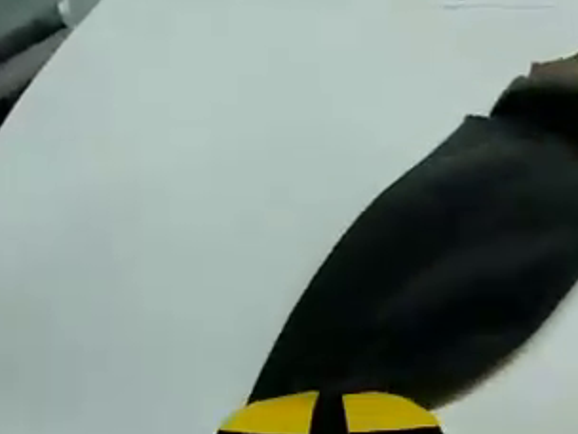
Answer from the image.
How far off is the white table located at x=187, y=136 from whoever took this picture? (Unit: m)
Around 0.244 metres.

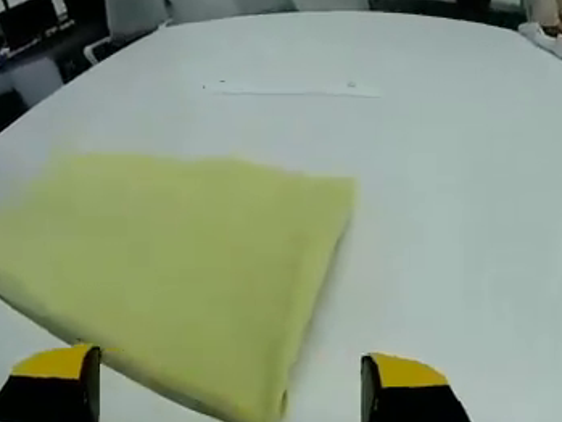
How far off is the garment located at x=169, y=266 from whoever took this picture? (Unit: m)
Around 0.242 metres.

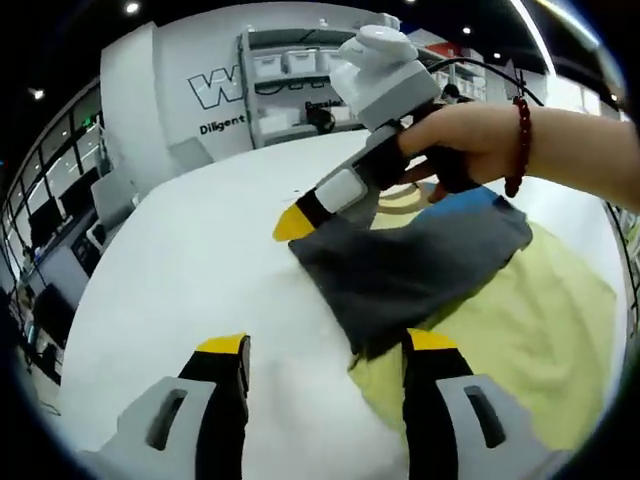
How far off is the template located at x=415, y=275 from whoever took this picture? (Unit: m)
Around 0.167 metres.

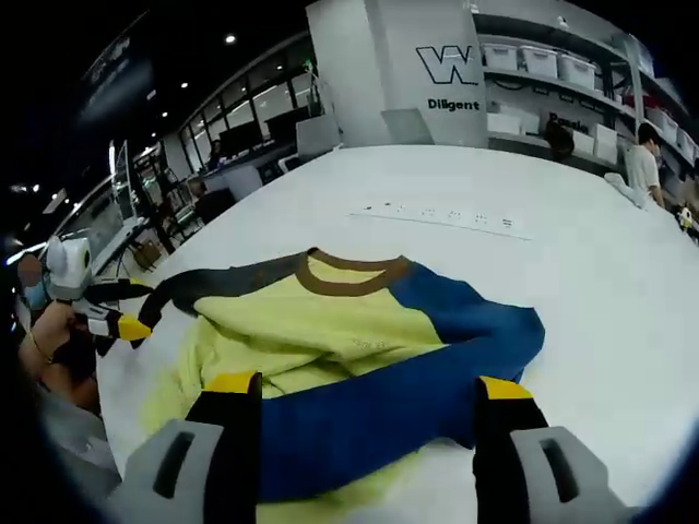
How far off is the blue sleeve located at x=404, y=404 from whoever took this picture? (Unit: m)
Around 0.117 metres.

